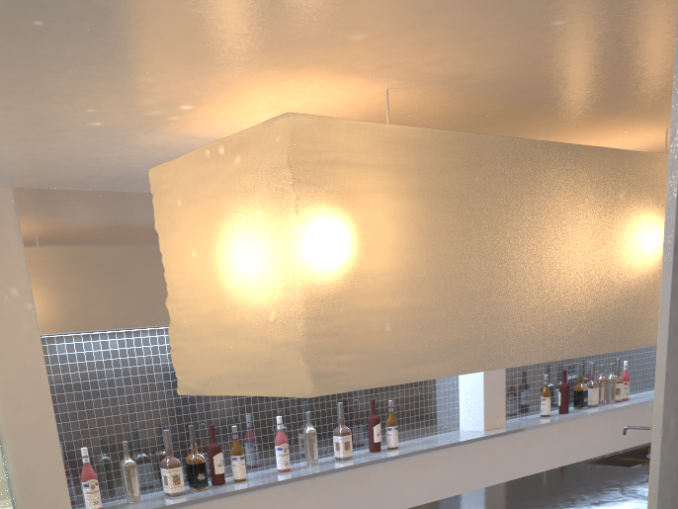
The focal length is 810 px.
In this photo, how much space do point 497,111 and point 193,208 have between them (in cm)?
64

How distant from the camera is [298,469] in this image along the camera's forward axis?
2.64 meters

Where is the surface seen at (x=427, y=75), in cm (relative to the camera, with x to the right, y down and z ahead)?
(14, -26, 157)

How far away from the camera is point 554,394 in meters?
3.75

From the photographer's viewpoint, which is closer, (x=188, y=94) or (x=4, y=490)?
(x=188, y=94)

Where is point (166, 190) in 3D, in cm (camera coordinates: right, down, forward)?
(-32, -11, 170)

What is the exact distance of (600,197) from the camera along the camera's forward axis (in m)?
1.96

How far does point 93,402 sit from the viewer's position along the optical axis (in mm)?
2342

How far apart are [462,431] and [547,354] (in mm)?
1528

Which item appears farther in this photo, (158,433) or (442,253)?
(158,433)

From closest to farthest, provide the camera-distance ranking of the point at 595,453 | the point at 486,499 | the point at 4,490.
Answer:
1. the point at 4,490
2. the point at 486,499
3. the point at 595,453

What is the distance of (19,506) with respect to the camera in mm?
2029

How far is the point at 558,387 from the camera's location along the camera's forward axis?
12.4 feet

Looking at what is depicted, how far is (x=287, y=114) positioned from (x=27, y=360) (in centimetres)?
108

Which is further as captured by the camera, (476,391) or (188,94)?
(476,391)

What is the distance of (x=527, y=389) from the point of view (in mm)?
3622

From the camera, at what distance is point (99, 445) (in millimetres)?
2329

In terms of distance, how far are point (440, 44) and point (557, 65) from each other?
271 millimetres

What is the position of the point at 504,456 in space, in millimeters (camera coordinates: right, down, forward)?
(651, 728, 3179)

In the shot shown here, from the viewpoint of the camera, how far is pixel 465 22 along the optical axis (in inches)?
52.3

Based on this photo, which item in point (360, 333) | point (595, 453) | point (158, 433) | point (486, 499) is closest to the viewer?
point (360, 333)

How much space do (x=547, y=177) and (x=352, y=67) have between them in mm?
544

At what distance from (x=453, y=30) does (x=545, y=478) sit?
149 cm
